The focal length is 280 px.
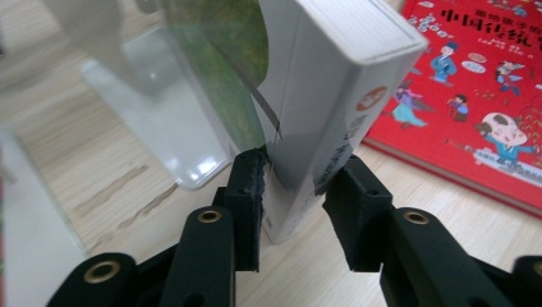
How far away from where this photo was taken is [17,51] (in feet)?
0.700

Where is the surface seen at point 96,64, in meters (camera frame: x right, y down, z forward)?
(-0.131, -0.067, 0.208)

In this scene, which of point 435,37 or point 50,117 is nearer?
point 50,117

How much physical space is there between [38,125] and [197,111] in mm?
105

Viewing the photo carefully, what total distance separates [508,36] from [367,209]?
259 millimetres

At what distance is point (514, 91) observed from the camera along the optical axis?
0.658 feet

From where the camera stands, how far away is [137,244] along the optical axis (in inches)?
5.94

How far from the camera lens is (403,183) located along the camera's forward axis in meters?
0.174

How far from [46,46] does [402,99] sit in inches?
10.78

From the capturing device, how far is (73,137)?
0.180 m

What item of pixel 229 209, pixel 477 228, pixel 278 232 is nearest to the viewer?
pixel 229 209

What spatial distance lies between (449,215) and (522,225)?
0.043 m

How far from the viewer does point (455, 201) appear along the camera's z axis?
170 mm

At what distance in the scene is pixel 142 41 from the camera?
0.222 meters

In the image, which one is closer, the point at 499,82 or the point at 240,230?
the point at 240,230

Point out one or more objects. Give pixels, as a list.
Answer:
- thick white-spined book [332,120]

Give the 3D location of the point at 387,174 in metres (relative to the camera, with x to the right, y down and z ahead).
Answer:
(0.076, 0.014, 0.177)

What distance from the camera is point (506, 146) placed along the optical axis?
17.8 cm
